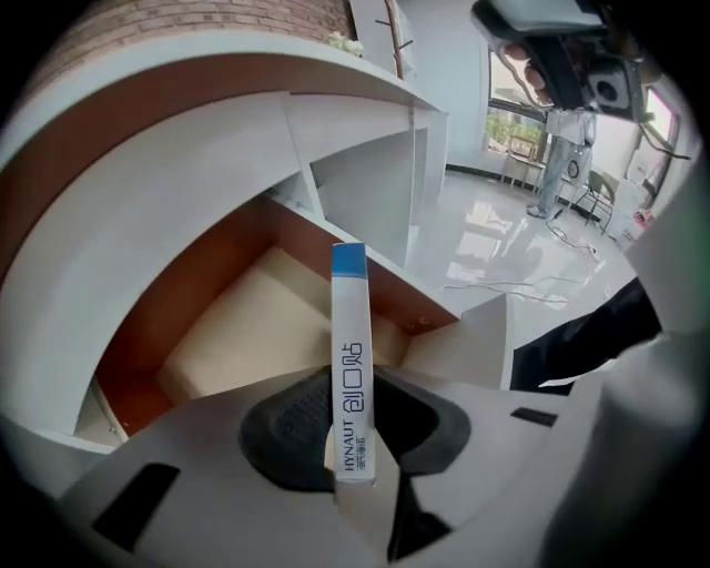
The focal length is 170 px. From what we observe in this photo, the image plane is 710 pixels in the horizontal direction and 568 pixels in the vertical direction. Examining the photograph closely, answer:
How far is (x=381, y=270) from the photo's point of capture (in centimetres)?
16.9

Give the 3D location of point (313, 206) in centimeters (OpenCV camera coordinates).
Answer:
(-4.4, -8.8, 17.4)

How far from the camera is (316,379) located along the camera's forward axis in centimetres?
9.0

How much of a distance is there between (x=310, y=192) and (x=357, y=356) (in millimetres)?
165

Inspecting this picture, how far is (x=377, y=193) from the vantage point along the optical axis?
0.63 metres

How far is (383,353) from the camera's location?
0.22m

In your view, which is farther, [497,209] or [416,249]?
[497,209]

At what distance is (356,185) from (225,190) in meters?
0.66

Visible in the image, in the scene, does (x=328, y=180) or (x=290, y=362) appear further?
(x=328, y=180)

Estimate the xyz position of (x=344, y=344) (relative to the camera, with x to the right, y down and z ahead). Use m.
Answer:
(-0.005, 0.036, 0.100)

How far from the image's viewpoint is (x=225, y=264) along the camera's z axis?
0.19m

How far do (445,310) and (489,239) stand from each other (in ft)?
3.80

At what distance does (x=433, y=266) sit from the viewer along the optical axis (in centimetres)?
84.7

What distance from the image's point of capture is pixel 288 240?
0.729 ft

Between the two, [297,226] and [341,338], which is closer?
[341,338]

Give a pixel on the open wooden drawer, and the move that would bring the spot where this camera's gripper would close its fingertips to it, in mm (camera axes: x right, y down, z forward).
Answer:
(240, 332), offset (-160, 9, 87)

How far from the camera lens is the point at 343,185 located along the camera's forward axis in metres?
0.67

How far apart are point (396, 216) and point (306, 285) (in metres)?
0.58
